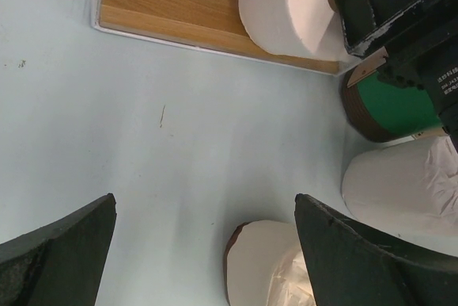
Query: If the cream-white paper towel roll near (288, 17) were pushed toward the left edge of the photo, would it get horizontally farther from the cream-white paper-wrapped roll near (400, 186)?
a) yes
b) no
Result: a
Query: Is pulling the cream-white paper-wrapped roll near (400, 186) to the left in the photo a way to move it away from the cream-white paper towel roll near (288, 17)?
a) yes
b) no
Result: b
